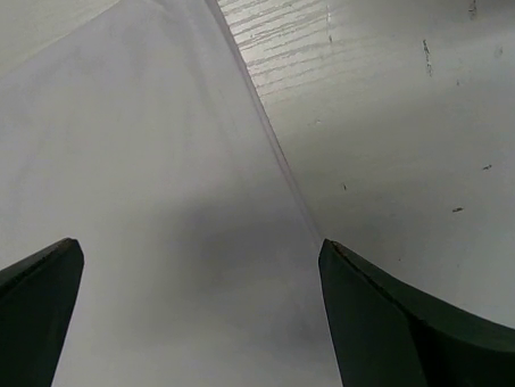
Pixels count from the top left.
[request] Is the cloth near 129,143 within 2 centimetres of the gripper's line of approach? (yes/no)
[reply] No.
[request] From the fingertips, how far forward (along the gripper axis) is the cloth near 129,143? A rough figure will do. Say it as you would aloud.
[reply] Seven centimetres.
